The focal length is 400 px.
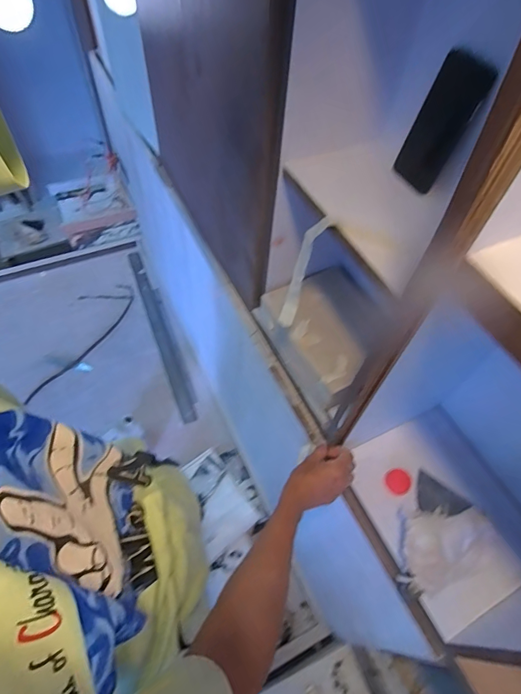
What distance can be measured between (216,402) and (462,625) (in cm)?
108.1

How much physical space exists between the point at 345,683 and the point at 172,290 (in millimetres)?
1555

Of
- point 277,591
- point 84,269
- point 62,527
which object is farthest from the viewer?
point 84,269

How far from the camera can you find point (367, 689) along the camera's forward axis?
3.110 ft

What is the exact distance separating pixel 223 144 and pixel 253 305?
1.129ft

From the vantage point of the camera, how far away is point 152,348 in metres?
1.72

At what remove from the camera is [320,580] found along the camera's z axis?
3.305ft

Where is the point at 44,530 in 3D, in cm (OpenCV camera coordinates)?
(-13.0, 11.0, 23.8)

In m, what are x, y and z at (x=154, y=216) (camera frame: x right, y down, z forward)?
(-0.521, -0.644, 1.946)

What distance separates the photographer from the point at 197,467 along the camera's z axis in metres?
1.42

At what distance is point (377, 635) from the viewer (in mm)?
787

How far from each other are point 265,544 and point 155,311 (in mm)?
1520

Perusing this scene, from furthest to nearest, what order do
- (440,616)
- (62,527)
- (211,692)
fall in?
(440,616), (211,692), (62,527)

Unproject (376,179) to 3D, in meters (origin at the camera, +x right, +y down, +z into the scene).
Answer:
(0.208, -0.302, 0.711)

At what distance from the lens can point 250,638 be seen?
384 mm

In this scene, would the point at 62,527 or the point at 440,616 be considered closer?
the point at 62,527

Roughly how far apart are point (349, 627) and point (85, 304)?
1.58 m

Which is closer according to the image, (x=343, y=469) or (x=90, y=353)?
(x=343, y=469)

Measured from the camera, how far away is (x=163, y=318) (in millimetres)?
1855

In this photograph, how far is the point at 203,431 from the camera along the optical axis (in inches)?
58.95

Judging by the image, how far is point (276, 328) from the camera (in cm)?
83.2

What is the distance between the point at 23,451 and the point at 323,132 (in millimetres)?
673

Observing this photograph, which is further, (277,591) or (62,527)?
(277,591)
